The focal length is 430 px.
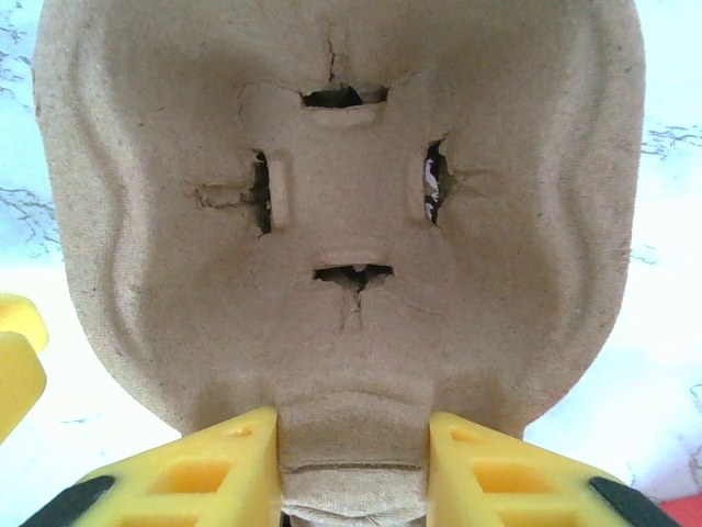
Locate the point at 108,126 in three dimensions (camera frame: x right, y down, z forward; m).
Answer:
(-0.045, -0.026, 0.079)

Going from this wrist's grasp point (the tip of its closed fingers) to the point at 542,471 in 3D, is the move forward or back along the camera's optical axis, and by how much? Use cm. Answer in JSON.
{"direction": "back", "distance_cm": 2.6}

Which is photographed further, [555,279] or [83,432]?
[83,432]

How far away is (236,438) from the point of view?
7.7 centimetres

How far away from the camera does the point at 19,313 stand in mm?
115

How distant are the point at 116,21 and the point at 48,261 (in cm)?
12.2

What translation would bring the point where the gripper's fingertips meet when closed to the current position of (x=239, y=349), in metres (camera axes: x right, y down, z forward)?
(-0.026, -0.017, 0.004)

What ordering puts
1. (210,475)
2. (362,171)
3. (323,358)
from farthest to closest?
(362,171)
(323,358)
(210,475)

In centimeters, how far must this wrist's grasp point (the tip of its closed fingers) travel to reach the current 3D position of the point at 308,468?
1.3

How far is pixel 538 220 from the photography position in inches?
3.12

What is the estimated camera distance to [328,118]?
0.360 ft

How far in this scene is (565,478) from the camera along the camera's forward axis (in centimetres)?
6.4

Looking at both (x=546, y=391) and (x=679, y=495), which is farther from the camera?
(x=679, y=495)

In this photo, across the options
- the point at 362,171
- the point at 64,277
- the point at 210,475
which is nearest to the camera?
the point at 210,475

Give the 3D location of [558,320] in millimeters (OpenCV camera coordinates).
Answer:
(39, 10, 80)

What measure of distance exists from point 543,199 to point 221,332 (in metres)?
0.073

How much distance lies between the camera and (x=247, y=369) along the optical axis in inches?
3.74

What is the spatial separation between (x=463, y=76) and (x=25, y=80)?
153 millimetres

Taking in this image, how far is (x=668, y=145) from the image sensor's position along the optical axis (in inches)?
5.61

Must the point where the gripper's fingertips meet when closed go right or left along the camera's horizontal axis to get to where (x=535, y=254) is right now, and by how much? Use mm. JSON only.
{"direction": "right", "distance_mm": 35}

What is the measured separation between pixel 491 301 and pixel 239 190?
2.60 inches

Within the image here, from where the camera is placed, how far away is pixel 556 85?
0.245 feet

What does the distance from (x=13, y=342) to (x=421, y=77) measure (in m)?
0.106

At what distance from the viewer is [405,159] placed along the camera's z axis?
0.364 feet

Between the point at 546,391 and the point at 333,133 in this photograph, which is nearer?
the point at 546,391

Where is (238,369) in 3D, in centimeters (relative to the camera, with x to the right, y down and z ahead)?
(-2.5, 2.3, 9.5)

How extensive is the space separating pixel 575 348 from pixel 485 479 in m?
0.029
